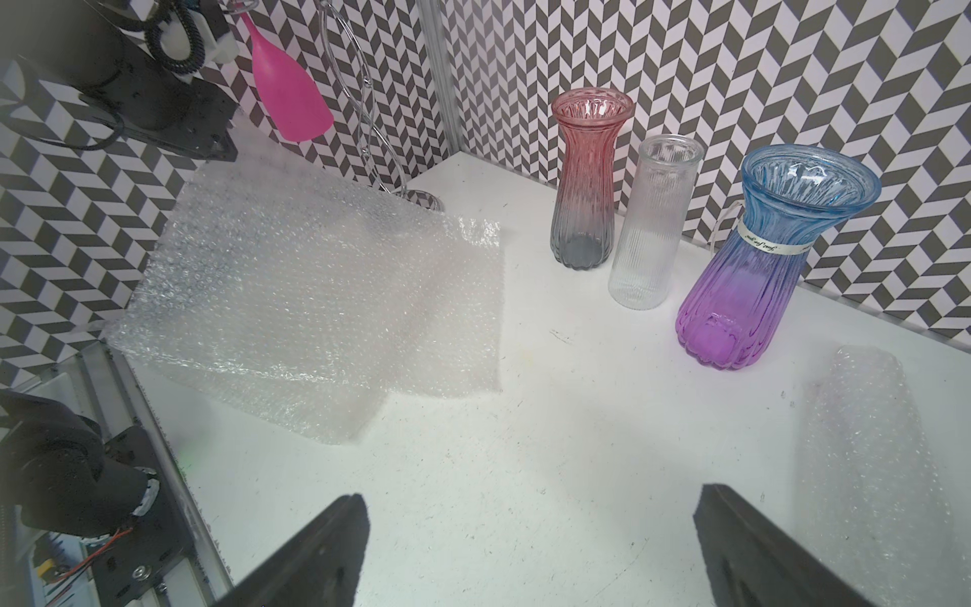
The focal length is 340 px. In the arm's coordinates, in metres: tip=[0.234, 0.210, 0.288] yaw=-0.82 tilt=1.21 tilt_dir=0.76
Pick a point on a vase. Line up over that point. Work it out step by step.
Vase: pixel (807, 188)
Where the gripper would land: (512, 603)
Gap right in the image ~ 0.272 m
Gap up in the image ~ 0.259 m
Image right, in the arm's axes = (cos(yaw), sin(yaw)) = (cos(-0.82), sin(-0.82)) = (0.682, -0.731)
Image up, in the arm's axes = (-sin(yaw), cos(yaw)) = (0.731, 0.682)
Move = gap right * image right + gap up * image up = 0.272 * (0.682, -0.731) + 0.259 * (0.731, 0.682) = (0.375, -0.022) m
New position = tip + move = (0.234, 0.210) + (0.375, -0.022) = (0.609, 0.188) m
Length of the move = sqrt(0.375**2 + (-0.022)**2) = 0.376 m
Already lined up (within 0.02 m)? 0.376 >= 0.02, so no
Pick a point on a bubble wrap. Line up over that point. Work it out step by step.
Bubble wrap: pixel (875, 525)
Where the gripper would land: (512, 603)
Gap right in the image ~ 0.283 m
Gap up in the image ~ 0.040 m
Image right, in the arm's axes = (cos(yaw), sin(yaw)) = (cos(-0.82), sin(-0.82)) = (0.682, -0.731)
Image up, in the arm's axes = (-sin(yaw), cos(yaw)) = (0.731, 0.682)
Move = gap right * image right + gap up * image up = 0.283 * (0.682, -0.731) + 0.040 * (0.731, 0.682) = (0.222, -0.180) m
New position = tip + move = (0.234, 0.210) + (0.222, -0.180) = (0.456, 0.030) m
Length of the move = sqrt(0.222**2 + (-0.180)**2) = 0.286 m
Already lined up (within 0.02 m)? 0.286 >= 0.02, so no
